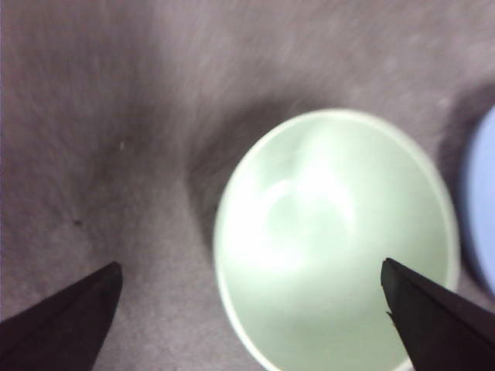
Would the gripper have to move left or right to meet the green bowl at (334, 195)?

Right

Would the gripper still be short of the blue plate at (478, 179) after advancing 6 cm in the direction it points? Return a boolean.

True

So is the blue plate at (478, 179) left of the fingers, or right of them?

Right

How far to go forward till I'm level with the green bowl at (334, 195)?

0.118 m

